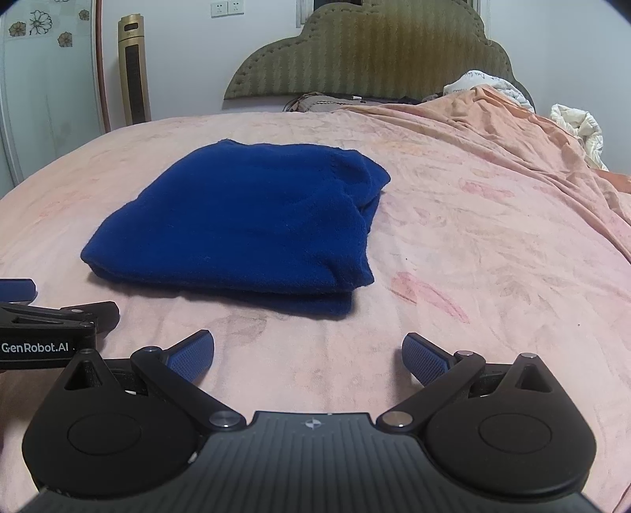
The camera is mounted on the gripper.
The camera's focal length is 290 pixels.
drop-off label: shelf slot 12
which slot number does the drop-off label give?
slot 12

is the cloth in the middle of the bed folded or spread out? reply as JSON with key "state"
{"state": "folded"}

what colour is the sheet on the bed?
pale pink

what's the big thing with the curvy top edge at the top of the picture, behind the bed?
It's a padded-looking headboard.

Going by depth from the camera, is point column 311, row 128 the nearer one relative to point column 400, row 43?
Yes

